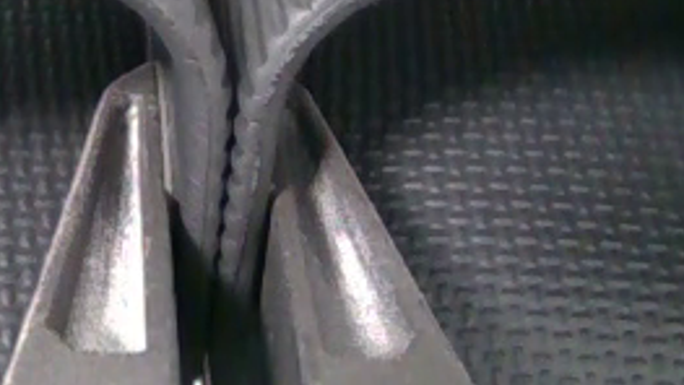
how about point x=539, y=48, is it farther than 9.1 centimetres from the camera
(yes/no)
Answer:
yes
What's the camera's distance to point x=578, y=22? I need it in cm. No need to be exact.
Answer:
20 centimetres
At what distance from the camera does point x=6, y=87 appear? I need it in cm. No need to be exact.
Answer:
15 centimetres
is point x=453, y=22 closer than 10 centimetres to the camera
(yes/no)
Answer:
no
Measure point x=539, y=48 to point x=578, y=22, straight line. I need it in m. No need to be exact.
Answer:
0.01 metres
